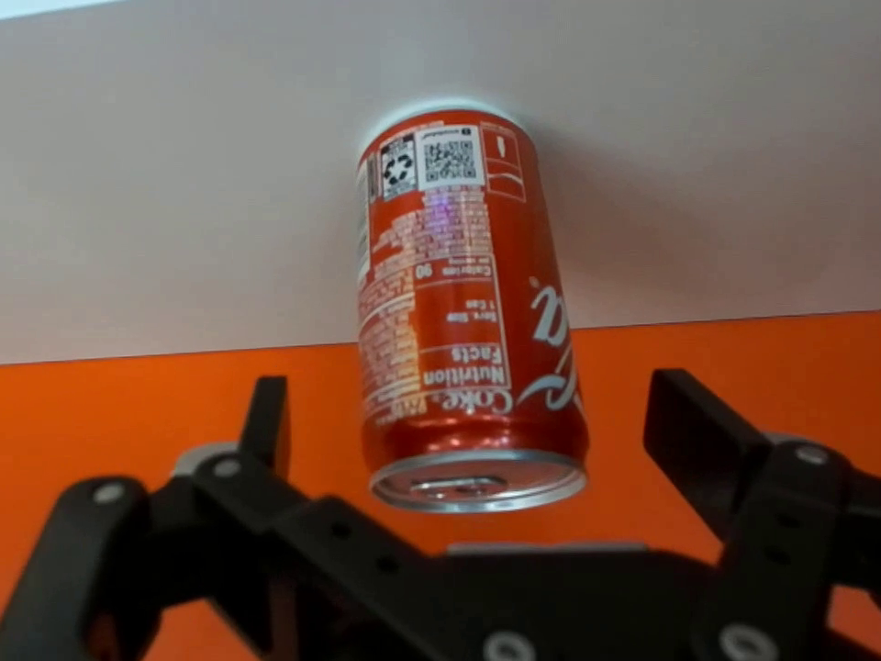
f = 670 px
### What's the minimum gripper opening that fits around the can?
5.6 cm.

### The can length?
11.6 cm.

